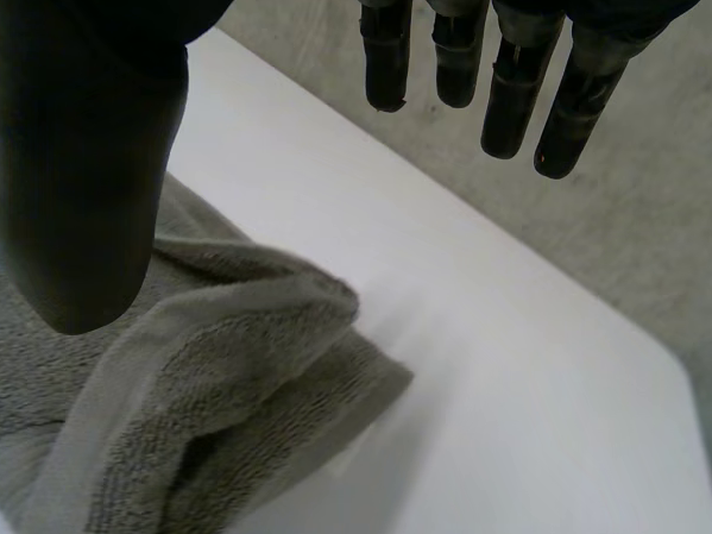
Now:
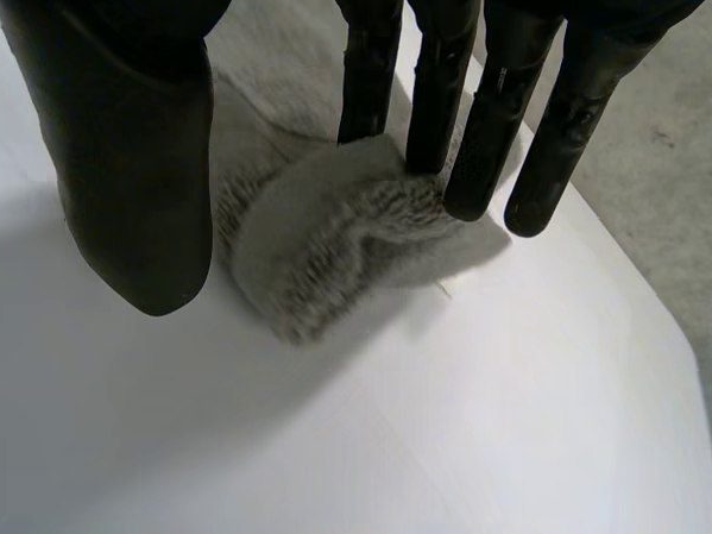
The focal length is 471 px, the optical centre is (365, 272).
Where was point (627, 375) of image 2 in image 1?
[580, 457]
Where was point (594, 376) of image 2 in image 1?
[531, 483]
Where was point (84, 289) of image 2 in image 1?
out of view
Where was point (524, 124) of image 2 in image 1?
[455, 198]
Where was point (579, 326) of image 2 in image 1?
[512, 428]
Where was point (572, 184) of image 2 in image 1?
[517, 241]
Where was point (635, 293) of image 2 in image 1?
[599, 338]
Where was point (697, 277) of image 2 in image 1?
[664, 297]
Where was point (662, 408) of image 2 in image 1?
[633, 474]
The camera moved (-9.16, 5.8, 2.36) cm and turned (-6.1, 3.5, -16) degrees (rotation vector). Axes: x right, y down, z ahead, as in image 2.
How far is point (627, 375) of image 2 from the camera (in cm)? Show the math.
Same point in image 1: (580, 457)
Lens distortion: small
With the camera's turn undone = (580, 457) rotated by (6.1, -3.5, 16) degrees = (490, 443)
Shift in x = 490 - 627 = -137 px
Pixels from centre = 490 - 365 = 125 px
Depth = (focal length * move right - pixels from centre * move ahead) / shift = (471 * (-9.16) - 125 * 2.36) / (-137) = (-4314.36 - 295) / (-137) = -4609.36 / (-137) = 33.6 cm
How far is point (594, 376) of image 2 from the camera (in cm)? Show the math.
Same point in image 1: (531, 483)
Lens distortion: small
With the camera's turn undone = (531, 483) rotated by (6.1, -3.5, 16) degrees = (440, 454)
Shift in x = 440 - 594 = -154 px
Pixels from centre = 440 - 365 = 75 px
Depth = (focal length * move right - pixels from centre * move ahead) / shift = (471 * (-9.16) - 75 * 2.36) / (-154) = (-4314.36 - 177) / (-154) = -4491.36 / (-154) = 29.2 cm
